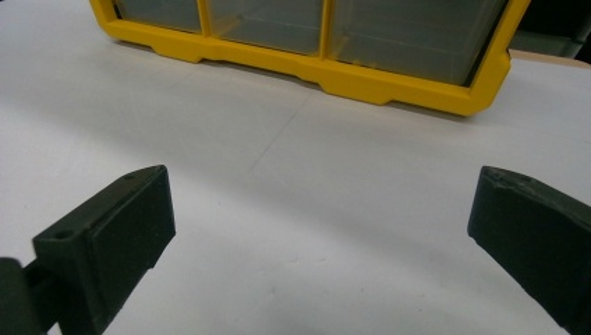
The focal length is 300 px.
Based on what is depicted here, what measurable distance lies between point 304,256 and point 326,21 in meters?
0.182

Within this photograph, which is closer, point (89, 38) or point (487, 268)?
point (487, 268)

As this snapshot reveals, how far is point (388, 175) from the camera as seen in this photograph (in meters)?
0.196

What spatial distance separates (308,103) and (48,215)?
0.634 ft

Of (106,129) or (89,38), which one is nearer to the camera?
(106,129)

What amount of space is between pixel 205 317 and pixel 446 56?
0.229m

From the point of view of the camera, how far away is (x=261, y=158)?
0.207 metres

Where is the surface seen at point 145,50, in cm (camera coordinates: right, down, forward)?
(-16.2, -12.8, 32.8)

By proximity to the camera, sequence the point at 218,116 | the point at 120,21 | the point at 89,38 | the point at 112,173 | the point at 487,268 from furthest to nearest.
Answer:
the point at 89,38
the point at 120,21
the point at 218,116
the point at 112,173
the point at 487,268

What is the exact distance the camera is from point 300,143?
0.219 meters

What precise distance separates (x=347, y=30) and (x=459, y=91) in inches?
3.82

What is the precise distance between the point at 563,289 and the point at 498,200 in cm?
2.3

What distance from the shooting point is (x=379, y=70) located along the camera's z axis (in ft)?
0.813

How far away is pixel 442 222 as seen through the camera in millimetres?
169

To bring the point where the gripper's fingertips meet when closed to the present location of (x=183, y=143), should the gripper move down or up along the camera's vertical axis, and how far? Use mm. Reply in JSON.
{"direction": "up", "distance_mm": 26}

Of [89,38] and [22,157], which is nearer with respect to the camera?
[22,157]

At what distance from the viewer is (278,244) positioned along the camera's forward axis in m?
0.159

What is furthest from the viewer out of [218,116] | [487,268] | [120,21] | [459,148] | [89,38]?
[89,38]

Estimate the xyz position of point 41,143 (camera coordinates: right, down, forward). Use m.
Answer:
(-0.184, -0.018, 0.218)

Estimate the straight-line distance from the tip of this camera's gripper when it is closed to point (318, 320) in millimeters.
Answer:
61

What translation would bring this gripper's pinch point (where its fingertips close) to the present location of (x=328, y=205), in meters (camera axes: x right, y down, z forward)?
(0.011, 0.014, 0.065)

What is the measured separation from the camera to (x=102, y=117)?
24.1cm

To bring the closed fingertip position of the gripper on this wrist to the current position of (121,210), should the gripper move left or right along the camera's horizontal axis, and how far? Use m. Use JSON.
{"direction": "left", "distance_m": 0.046}

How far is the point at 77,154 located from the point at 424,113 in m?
0.264

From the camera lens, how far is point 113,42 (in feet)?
1.136

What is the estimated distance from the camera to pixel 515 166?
0.203m

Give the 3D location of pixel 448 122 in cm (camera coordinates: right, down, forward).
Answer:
(12.2, -3.7, 23.9)
